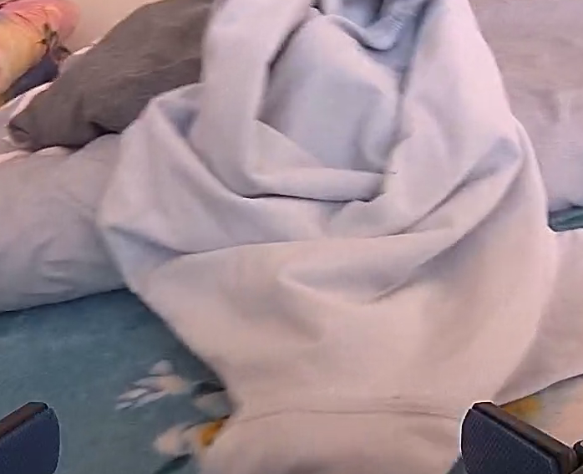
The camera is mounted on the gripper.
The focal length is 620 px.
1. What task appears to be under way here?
Handling or folding a garment
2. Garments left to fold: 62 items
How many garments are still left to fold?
There are 62 items left to fold.
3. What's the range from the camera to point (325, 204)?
9.2 inches.
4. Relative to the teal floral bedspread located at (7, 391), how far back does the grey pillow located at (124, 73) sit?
4.1 inches.
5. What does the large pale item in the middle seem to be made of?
It seems to be made of soft fabric.
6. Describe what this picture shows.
A pale, rumpled garment is held up or draped over a teal patterned cover, with grey cushion-like items behind it and dark gripper tips at the bottom corners.
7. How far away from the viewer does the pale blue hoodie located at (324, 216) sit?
9.0 inches.
